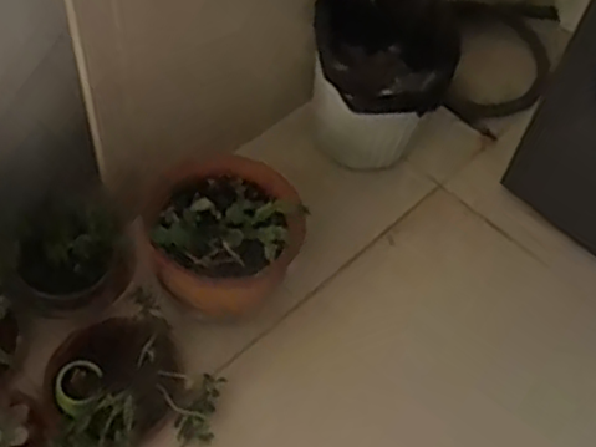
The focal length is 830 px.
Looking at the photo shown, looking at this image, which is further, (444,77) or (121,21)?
(444,77)

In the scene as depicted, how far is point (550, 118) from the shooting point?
1392 mm

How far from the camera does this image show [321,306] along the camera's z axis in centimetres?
145.4

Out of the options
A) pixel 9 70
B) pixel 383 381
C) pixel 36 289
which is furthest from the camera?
pixel 383 381

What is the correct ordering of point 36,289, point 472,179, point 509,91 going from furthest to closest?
point 509,91, point 472,179, point 36,289

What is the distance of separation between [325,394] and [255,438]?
14.3 centimetres

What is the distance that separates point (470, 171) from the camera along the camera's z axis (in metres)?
1.631

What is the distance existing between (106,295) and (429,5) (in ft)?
2.564

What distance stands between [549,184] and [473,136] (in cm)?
26.1

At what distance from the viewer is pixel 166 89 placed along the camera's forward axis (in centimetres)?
137.7

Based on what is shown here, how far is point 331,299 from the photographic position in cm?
146.0

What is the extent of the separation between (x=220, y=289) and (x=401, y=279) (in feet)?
1.203

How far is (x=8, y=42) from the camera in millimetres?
1141

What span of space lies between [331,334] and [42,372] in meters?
0.493

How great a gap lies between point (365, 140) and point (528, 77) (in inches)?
18.18

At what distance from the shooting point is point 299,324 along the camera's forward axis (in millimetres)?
1438

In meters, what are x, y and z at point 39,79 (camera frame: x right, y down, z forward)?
(-0.386, -0.216, 1.218)

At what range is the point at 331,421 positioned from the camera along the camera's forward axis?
1.423 metres

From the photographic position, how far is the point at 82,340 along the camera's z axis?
4.239ft

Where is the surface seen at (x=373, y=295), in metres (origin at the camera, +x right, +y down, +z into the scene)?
(0.133, 0.128, 1.484)

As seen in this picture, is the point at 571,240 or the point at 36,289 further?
the point at 571,240

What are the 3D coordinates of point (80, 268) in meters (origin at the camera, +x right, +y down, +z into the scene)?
(-0.363, 0.075, 1.363)

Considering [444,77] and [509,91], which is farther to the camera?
[509,91]
